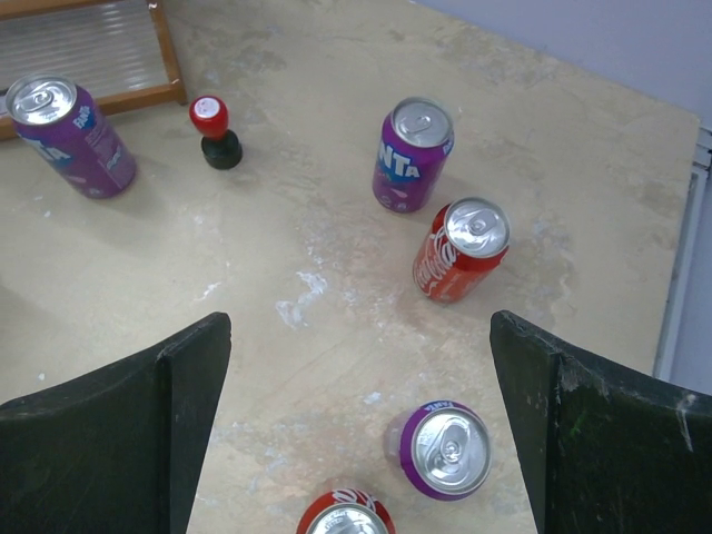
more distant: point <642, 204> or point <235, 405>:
Point <642, 204>.
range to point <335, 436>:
39.0 cm.
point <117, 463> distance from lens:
8.1 cm.
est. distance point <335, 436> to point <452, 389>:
11.7 cm.
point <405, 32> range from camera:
56.4 cm.
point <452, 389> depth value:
41.2 cm.
